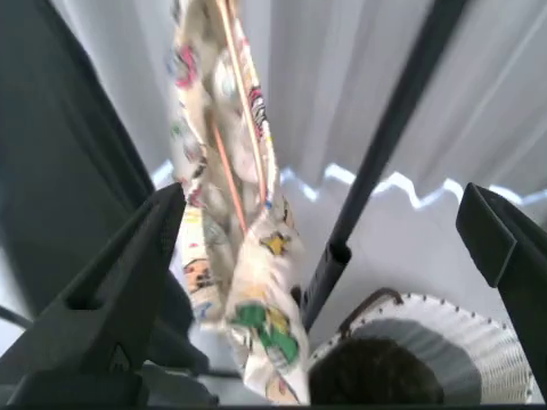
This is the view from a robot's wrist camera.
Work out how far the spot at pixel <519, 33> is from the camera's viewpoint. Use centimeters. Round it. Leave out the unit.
82
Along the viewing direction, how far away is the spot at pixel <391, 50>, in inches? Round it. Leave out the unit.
35
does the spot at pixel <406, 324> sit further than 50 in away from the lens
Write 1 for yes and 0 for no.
0
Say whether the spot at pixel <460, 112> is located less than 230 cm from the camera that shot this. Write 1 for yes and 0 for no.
1
